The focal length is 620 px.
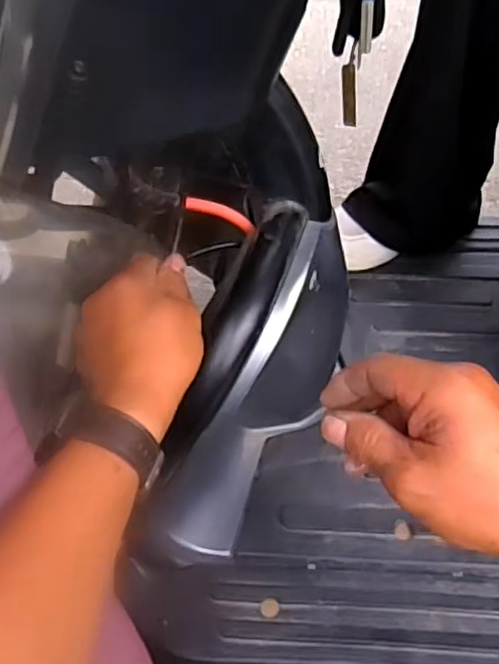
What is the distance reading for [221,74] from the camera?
1.185 ft

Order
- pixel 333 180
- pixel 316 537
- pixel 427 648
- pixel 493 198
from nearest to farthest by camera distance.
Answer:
1. pixel 427 648
2. pixel 316 537
3. pixel 493 198
4. pixel 333 180

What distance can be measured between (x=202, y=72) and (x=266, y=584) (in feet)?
1.40

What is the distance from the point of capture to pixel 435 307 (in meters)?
0.75

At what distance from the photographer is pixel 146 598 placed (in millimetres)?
553

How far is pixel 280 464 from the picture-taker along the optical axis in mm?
614

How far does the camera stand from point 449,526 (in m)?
0.30

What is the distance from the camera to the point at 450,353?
0.71 meters

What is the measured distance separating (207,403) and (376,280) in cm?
40.2

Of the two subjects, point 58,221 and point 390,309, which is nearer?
point 58,221

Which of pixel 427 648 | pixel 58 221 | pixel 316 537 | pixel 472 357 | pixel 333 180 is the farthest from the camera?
pixel 333 180

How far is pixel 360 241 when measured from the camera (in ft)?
2.51

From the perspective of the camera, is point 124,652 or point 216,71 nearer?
point 216,71

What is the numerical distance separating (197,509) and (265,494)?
0.07 meters

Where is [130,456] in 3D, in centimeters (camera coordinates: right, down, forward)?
(-6.8, 7.0, 35.6)

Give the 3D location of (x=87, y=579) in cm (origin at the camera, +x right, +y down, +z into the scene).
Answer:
(-8.1, 12.3, 31.7)

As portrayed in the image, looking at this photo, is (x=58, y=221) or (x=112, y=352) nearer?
(x=112, y=352)

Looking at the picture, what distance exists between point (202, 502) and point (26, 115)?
1.268 ft

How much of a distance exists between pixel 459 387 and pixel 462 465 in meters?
0.04

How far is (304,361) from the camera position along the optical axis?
578 millimetres

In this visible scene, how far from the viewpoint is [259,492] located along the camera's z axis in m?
0.60

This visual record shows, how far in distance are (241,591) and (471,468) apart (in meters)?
0.33

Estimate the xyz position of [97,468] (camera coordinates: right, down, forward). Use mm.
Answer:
(-81, 72, 335)
